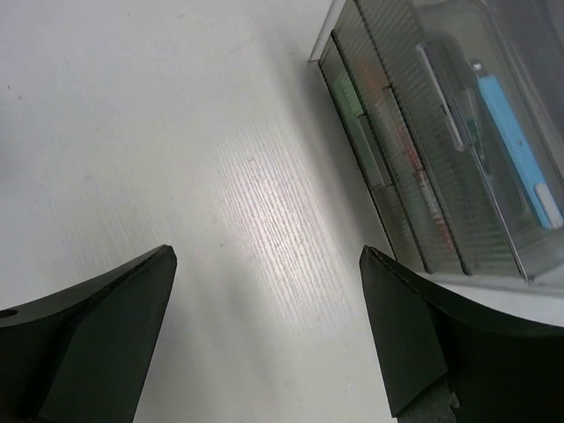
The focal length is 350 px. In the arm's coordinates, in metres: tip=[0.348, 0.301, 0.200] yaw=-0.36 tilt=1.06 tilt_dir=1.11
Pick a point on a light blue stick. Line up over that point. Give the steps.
Light blue stick: at (520, 158)
Where the gripper would land: (241, 266)
Offset right in the picture ≈ 0.195 m
Offset up in the picture ≈ 0.079 m
Picture right, in the arm's axes = (cos(yaw), sin(yaw)) = (cos(-0.36), sin(-0.36)) = (0.936, -0.352)
Picture up, in the arm's axes = (-sin(yaw), cos(yaw)) = (0.352, 0.936)
Move = offset right × picture right + offset up × picture up = 0.195 × (0.936, -0.352) + 0.079 × (0.352, 0.936) = (0.210, 0.005) m
Target = tip + move = (0.348, 0.301) + (0.210, 0.005) = (0.558, 0.306) m
Distance to move = √(0.210² + 0.005²) = 0.210 m
Already lined up (within 0.02 m)? 0.210 ≥ 0.02, so no
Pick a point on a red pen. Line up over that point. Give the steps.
Red pen: at (424, 189)
Where the gripper would land: (241, 266)
Offset right in the picture ≈ 0.125 m
Offset up in the picture ≈ 0.054 m
Picture right, in the arm's axes = (cos(yaw), sin(yaw)) = (cos(-0.36), sin(-0.36)) = (0.936, -0.352)
Picture up, in the arm's axes = (-sin(yaw), cos(yaw)) = (0.352, 0.936)
Move = offset right × picture right + offset up × picture up = 0.125 × (0.936, -0.352) + 0.054 × (0.352, 0.936) = (0.136, 0.007) m
Target = tip + move = (0.348, 0.301) + (0.136, 0.007) = (0.484, 0.308) m
Distance to move = √(0.136² + 0.007²) = 0.136 m
Already lined up (within 0.02 m)? 0.136 ≥ 0.02, so no
